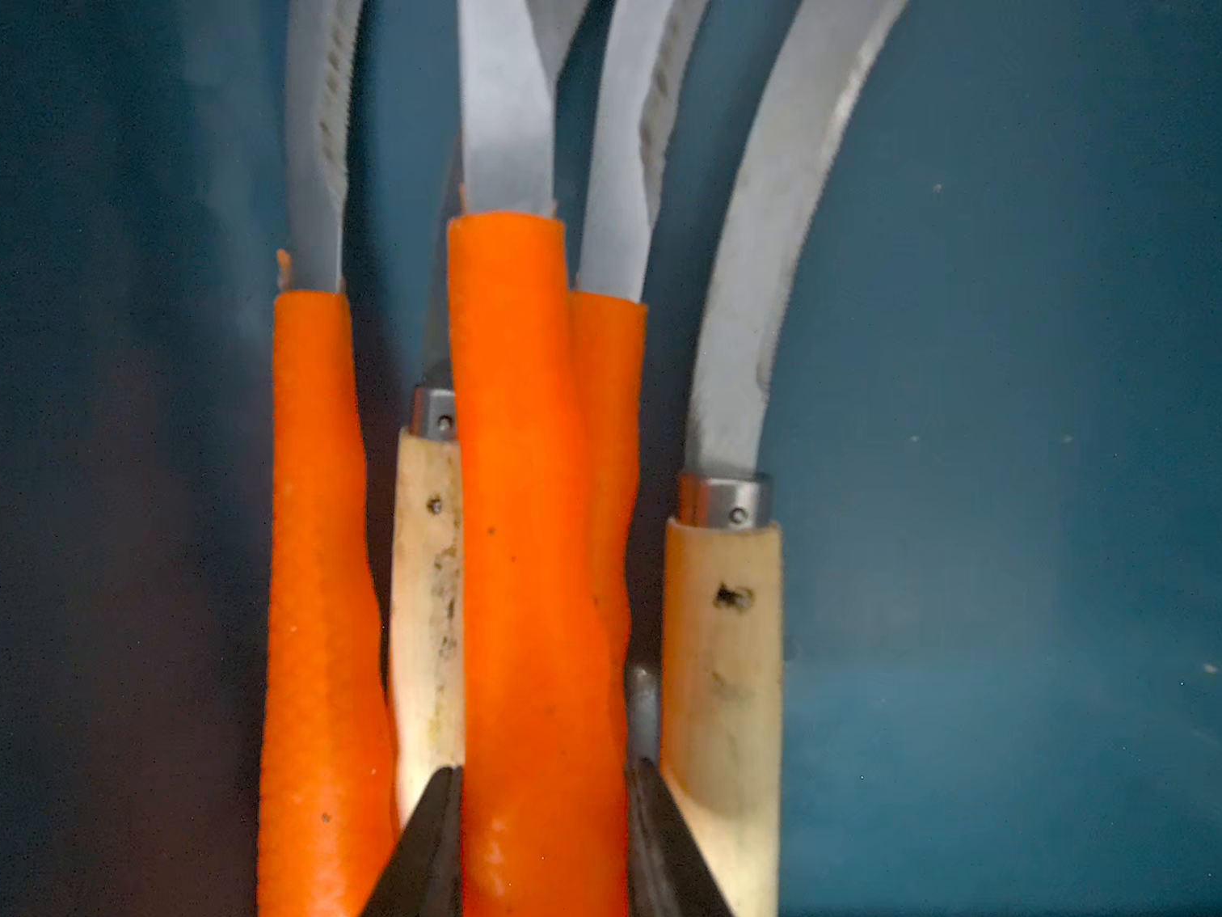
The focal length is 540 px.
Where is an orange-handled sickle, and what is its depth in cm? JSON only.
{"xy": [327, 813], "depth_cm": 10.0}
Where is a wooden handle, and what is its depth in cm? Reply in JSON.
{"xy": [721, 692], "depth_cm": 9.4}
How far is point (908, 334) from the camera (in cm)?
10.2
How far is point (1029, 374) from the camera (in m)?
0.101
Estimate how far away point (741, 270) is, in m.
0.093
